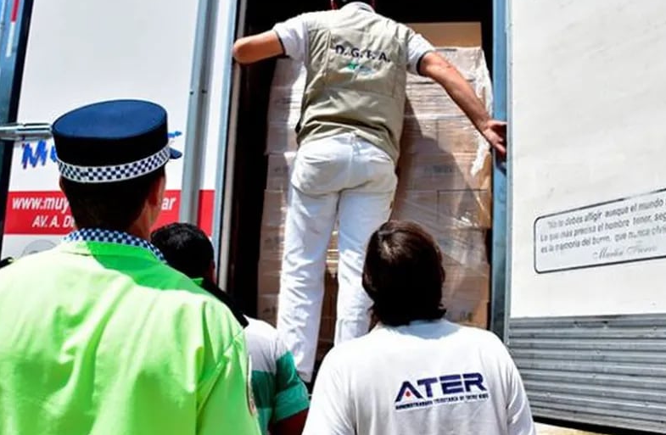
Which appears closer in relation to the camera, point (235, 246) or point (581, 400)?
point (581, 400)

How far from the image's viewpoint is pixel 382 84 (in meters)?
3.36

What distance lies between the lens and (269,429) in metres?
2.41

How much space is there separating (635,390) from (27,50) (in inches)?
121

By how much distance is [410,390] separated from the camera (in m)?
1.80

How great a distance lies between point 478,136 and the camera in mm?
3527

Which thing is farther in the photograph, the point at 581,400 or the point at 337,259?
the point at 337,259

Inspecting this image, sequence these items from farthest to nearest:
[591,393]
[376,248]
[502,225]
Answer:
[502,225], [591,393], [376,248]

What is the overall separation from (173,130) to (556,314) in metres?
1.79

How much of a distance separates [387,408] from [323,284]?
1.58 meters

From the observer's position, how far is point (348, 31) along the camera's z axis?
11.1 ft

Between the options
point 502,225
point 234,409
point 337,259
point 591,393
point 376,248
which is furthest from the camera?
point 337,259

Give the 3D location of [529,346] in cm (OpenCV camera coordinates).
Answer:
(70, 46, 271)

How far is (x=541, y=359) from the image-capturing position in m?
2.65

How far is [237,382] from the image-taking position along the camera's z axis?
3.90 ft

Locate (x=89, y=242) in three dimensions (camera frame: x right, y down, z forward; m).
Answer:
(-0.40, 0.04, 1.28)

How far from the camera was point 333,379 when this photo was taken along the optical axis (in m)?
1.85

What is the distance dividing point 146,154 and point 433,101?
2548 millimetres

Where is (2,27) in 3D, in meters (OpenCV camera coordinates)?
(-1.59, -0.92, 3.77)

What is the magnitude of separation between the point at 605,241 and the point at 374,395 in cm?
110

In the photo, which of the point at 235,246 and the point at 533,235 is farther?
the point at 235,246

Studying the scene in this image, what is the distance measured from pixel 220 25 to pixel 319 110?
2.01 feet

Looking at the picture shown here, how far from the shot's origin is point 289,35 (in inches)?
134
